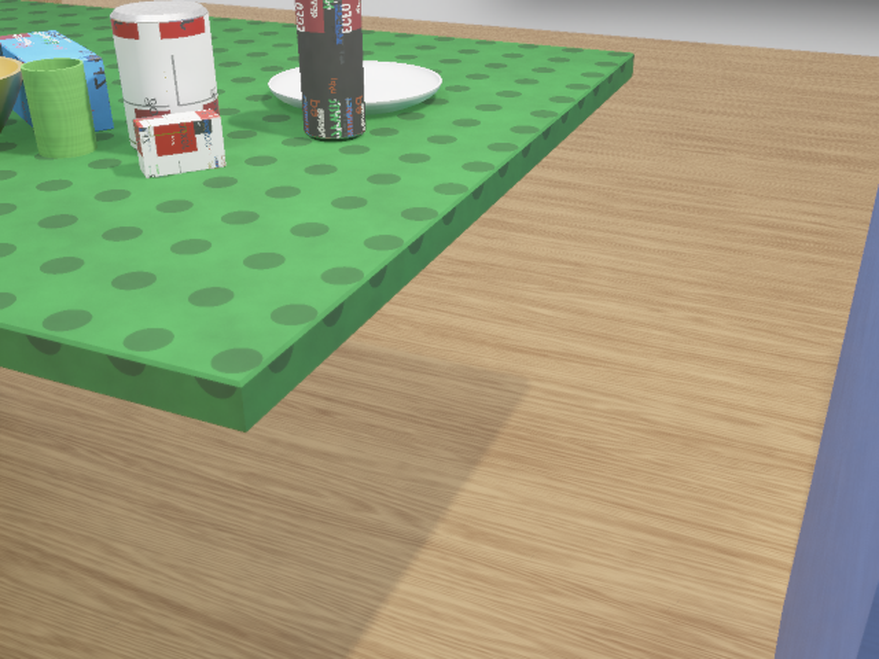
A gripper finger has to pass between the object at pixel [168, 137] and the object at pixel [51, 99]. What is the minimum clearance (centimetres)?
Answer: 6.6 cm
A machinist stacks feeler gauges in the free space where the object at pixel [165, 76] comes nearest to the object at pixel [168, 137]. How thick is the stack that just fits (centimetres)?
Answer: 1.4 cm
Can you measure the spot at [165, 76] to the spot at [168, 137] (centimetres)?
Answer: 5.4 cm
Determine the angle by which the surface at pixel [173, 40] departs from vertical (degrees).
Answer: 0°
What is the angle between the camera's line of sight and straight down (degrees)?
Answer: 62°
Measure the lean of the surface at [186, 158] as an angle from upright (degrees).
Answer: 0°
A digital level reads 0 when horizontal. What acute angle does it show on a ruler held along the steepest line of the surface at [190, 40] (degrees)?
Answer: 90°
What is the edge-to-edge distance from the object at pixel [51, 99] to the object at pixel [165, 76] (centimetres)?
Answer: 2.7 cm
